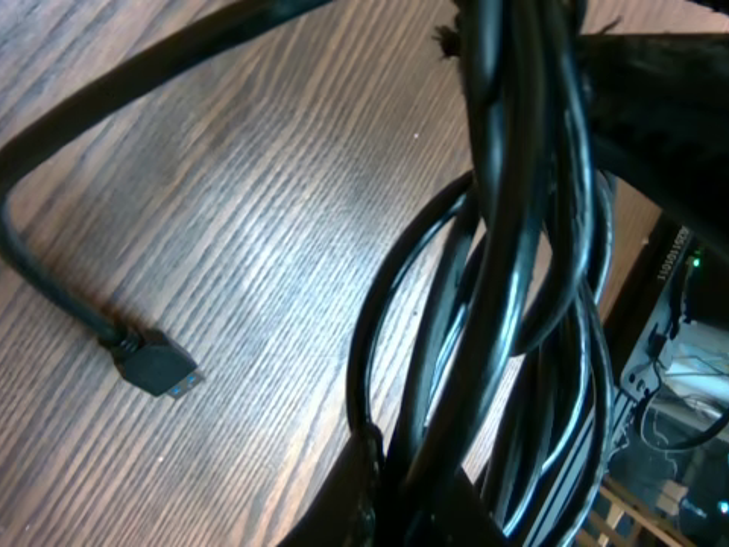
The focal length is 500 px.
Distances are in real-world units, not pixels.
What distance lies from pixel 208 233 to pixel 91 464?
0.279 feet

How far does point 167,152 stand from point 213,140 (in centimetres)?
1.5

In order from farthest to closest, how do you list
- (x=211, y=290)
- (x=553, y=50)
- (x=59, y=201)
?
(x=211, y=290)
(x=59, y=201)
(x=553, y=50)

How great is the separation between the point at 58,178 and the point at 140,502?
0.115m

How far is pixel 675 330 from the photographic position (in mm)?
333

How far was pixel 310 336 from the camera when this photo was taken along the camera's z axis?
0.205m

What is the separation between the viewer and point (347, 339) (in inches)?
8.46

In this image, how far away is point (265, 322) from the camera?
0.191 meters

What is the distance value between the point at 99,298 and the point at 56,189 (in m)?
0.034

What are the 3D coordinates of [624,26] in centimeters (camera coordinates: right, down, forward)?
(14.8, -14.1, 26.8)

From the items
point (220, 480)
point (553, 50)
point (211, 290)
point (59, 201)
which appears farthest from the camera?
point (220, 480)

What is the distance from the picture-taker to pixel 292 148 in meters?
0.179

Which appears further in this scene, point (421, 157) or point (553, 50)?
point (421, 157)

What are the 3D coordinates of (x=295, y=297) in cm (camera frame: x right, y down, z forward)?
(-2.6, 0.9, 19.5)

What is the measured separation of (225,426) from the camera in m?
0.193

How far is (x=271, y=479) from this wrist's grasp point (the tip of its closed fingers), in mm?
137

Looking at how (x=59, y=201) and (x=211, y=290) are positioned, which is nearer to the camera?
(x=59, y=201)

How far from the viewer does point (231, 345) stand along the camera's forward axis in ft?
0.611

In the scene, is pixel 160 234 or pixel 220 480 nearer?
pixel 160 234

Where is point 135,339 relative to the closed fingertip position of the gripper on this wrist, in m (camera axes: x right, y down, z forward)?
(-0.080, -0.013, 0.068)

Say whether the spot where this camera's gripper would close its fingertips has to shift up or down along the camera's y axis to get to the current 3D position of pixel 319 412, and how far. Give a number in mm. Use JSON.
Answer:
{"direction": "down", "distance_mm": 27}

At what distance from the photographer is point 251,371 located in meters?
0.193

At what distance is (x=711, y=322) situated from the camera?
1.005 feet

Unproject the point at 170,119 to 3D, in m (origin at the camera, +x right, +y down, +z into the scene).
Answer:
(-0.058, -0.047, 0.155)

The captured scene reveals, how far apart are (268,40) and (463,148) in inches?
3.91

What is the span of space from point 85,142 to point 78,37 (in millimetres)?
27

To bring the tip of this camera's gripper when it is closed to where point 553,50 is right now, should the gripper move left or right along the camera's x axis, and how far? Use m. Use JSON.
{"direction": "right", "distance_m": 0.018}
